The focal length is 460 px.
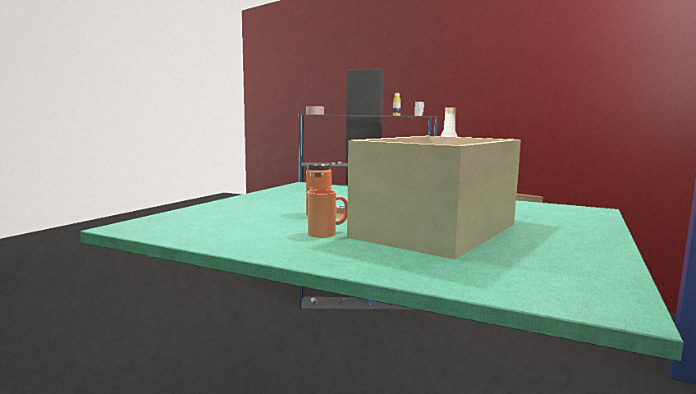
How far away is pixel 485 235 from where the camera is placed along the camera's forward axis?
102.4cm

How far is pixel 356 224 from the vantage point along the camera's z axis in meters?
1.02

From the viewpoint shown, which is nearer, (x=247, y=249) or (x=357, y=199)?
(x=247, y=249)

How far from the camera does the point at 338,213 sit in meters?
1.30

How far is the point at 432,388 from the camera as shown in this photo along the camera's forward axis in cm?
207.7

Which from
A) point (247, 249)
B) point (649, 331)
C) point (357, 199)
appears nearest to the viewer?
point (649, 331)

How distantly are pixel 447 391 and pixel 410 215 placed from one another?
142.5 centimetres

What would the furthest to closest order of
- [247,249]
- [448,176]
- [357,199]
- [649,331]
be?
[357,199] > [247,249] > [448,176] > [649,331]

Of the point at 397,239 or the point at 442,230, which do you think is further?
the point at 397,239

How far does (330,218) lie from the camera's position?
104.1 centimetres

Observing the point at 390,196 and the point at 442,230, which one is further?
the point at 390,196

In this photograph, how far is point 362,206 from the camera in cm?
100.9

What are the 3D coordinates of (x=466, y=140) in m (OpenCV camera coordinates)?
(0.317, -0.150, 1.229)

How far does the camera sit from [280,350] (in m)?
2.39

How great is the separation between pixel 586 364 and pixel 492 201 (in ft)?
5.71

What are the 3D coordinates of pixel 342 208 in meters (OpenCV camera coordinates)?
(-0.015, 0.034, 1.298)

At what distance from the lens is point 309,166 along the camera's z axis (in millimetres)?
1217

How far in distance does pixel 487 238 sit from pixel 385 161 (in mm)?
303

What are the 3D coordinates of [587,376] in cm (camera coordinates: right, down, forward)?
(114.0, 85.4, 219.4)

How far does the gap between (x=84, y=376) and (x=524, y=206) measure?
2067mm

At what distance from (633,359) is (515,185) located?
179.5 cm

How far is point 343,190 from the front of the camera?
1727 millimetres

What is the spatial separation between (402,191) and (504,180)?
0.976ft
